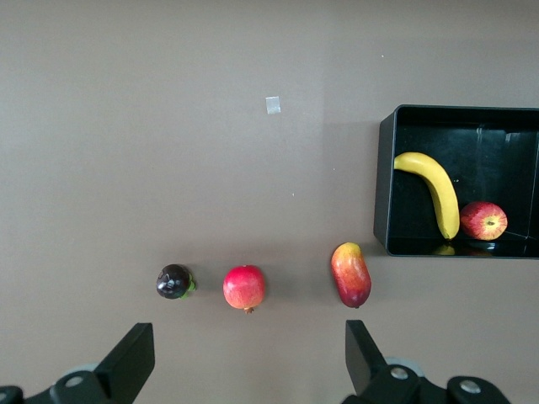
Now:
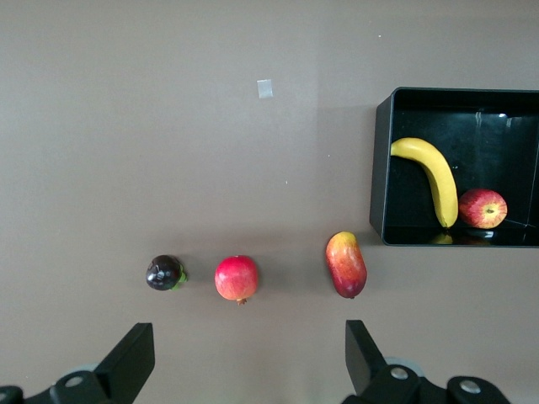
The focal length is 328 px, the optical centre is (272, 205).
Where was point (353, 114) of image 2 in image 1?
[357, 129]
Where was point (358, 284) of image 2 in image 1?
[362, 294]
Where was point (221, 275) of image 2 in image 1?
[230, 284]
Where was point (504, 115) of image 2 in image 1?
[503, 131]
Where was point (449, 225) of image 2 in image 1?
[451, 236]
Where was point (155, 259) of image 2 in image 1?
[165, 268]
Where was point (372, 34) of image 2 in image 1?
[376, 54]
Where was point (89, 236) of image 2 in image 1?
[102, 245]
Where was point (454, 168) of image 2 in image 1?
[455, 182]
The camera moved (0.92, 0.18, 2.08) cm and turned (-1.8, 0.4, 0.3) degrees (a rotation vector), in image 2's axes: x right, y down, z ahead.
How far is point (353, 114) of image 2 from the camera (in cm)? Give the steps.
Match in image 1: (357, 129)
Lens distortion: small
Corrected for the turn = (357, 129) rotated by (1.8, -0.4, -0.3) degrees = (355, 118)
Shift in y = 118 - 114 = 4 px, too small to triangulate
Depth by eye ≈ 57.4 cm
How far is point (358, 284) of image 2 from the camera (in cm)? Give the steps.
Match in image 1: (362, 294)
Lens distortion: small
Corrected for the turn = (362, 294) rotated by (1.8, -0.4, -0.3) degrees = (359, 282)
Shift in y = 282 - 284 = -2 px, too small to triangulate
Depth by eye ≈ 57.1 cm
